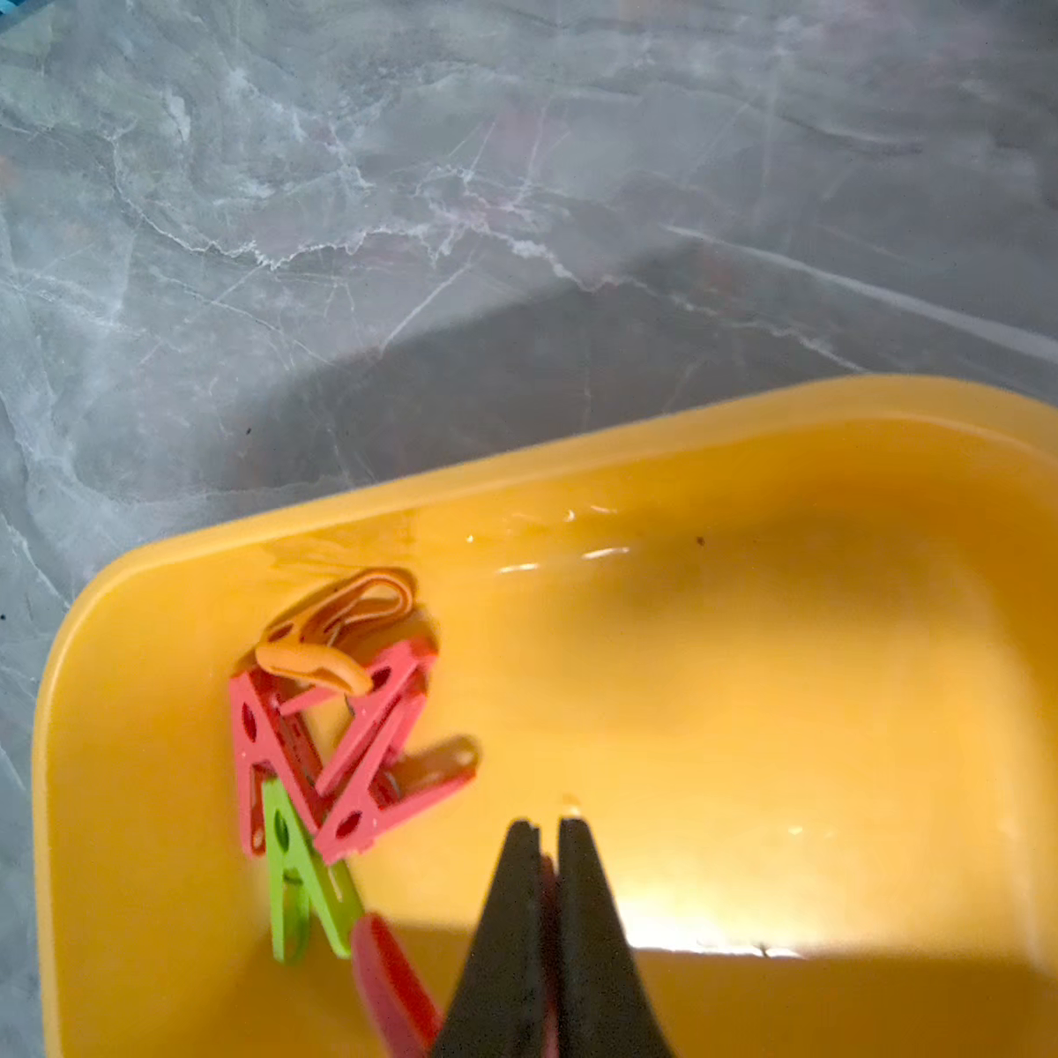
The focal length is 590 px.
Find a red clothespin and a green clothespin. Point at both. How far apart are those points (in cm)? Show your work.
Red clothespin: pixel (403, 663), depth ~ 17.7 cm
Green clothespin: pixel (309, 887), depth ~ 18.4 cm
Offset across the image ~ 7.3 cm
Depth offset = 18.4 - 17.7 = 0.7 cm
Distance = sqrt(offset across the image**2 + depth offset**2) = sqrt(7.3**2 + 0.7**2) = 7.3 cm
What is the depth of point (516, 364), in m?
0.183
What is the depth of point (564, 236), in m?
0.180
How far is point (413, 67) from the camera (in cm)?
20.3
